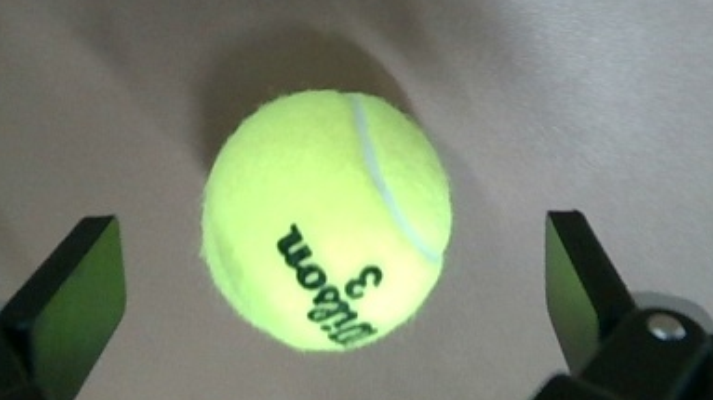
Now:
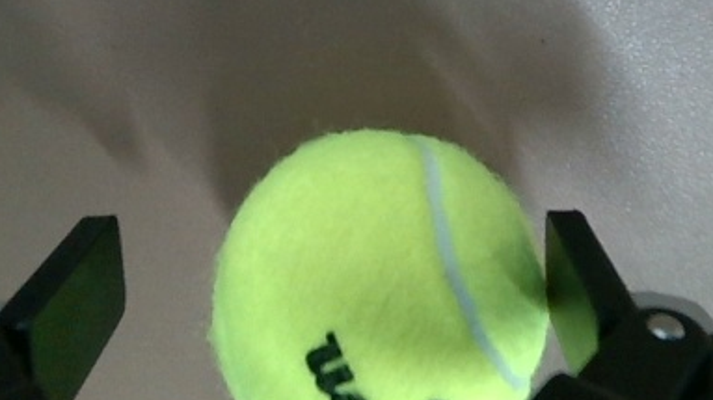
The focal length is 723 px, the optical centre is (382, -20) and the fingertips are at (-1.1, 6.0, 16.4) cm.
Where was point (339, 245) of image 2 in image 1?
[295, 165]
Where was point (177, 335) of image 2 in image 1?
[181, 294]
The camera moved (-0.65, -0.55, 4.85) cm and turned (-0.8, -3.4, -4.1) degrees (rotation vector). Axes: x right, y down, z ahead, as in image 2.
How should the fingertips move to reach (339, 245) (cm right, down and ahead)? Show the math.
In image 1: (295, 165)
Lens distortion: small
With the camera's turn undone = (295, 165) rotated by (0.8, 3.4, 4.1) degrees = (326, 148)
Shift in y = 148 - 245 = -97 px
Pixels from centre = 148 - (-20) = 168 px
Depth = (focal length × move down - pixels from centre × move ahead) / shift = (723 × (-0.55) - 168 × 4.85) / (-97) = (-397.65 - 814.8) / (-97) = -1212.45 / (-97) = 12.5 cm
Right of the camera = (x - centre x) × depth / focal length = (339 - 382) × 12.5 / 723 = -0.7 cm
Down from the camera = (y - centre y) × depth / focal length = (245 - (-20)) × 12.5 / 723 = 4.6 cm
Offset = (right, down, depth) - fingertips = (-0.7, 4.6, 12.5) - (-1.1, 6.0, 16.4) = (0.4, -1.4, -3.9) cm
Is that point where the fingertips would close? no
